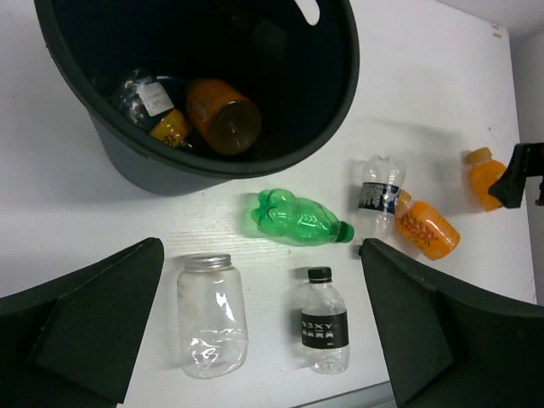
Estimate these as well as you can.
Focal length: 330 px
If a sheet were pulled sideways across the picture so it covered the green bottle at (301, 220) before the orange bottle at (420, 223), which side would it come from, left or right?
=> left
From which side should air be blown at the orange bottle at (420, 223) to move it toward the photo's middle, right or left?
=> right
